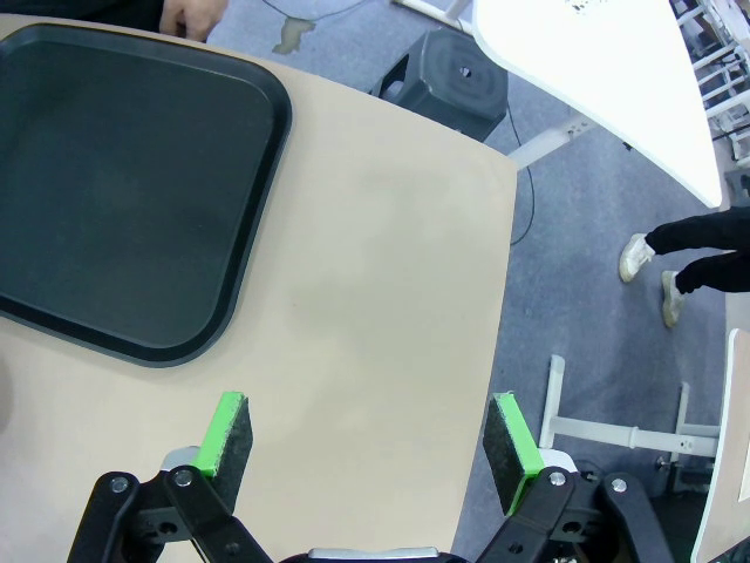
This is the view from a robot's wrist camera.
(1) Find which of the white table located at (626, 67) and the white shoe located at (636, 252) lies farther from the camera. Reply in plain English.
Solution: The white shoe.
